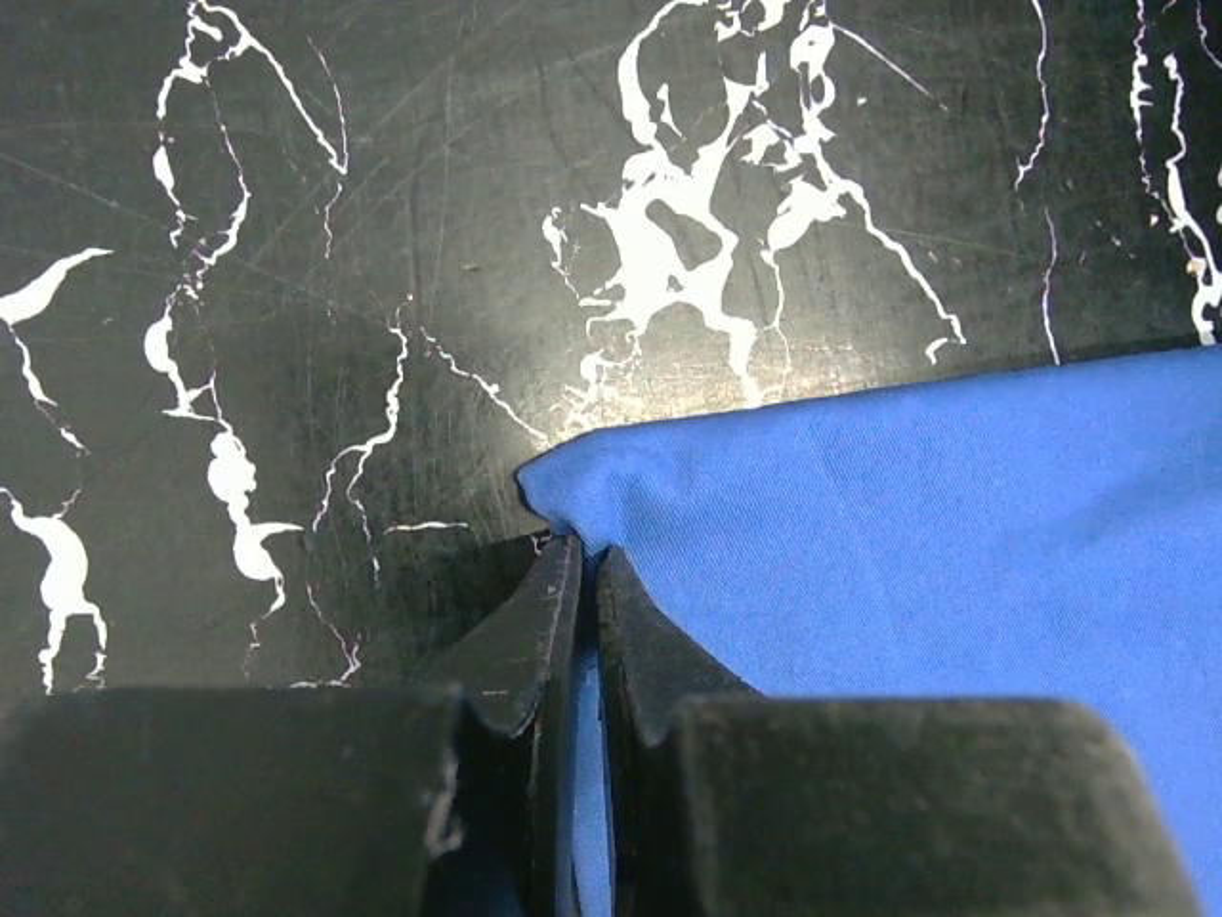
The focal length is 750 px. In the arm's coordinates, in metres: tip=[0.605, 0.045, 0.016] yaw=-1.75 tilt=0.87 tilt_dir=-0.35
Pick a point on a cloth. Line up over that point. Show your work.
Cloth: pixel (986, 535)
Where the gripper would land: (587, 557)
Gap right in the image ≈ 0.088 m
Gap up in the image ≈ 0.003 m
Image right, in the arm's axes = (cos(yaw), sin(yaw)) = (cos(-1.75), sin(-1.75)) = (-0.178, -0.984)
Image up, in the arm's axes = (-sin(yaw), cos(yaw)) = (0.984, -0.178)
Move = gap right * image right + gap up * image up = 0.088 * (-0.178, -0.984) + 0.003 * (0.984, -0.178) = (-0.013, -0.087) m
Target = tip + move = (0.605, 0.045) + (-0.013, -0.087) = (0.592, -0.042) m
Length of the move = sqrt((-0.013)^2 + (-0.087)^2) = 0.088 m
Already lined up (within 0.02 m)? 0.088 >= 0.02, so no
